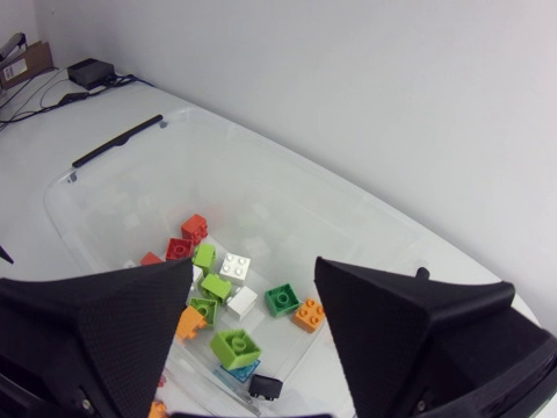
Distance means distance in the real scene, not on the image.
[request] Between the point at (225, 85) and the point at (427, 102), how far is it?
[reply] 42.4 centimeters
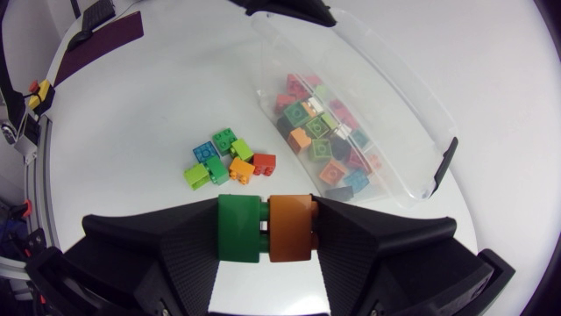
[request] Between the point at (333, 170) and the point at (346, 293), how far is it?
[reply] 18.4 centimeters
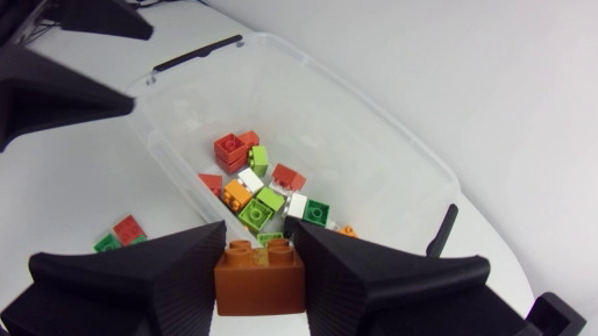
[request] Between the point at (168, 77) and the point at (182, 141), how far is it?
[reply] 9.0 centimeters
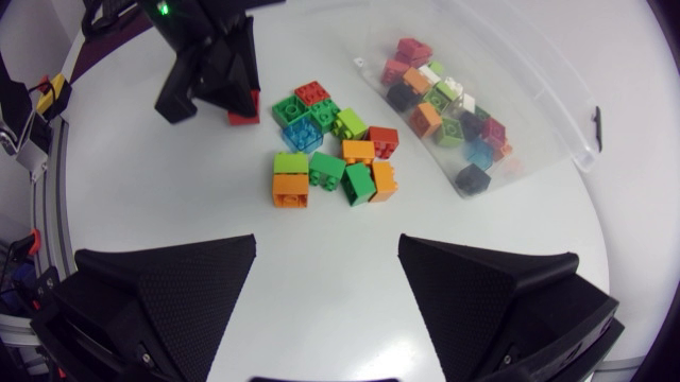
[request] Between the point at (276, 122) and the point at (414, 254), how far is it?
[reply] 22.6 centimeters
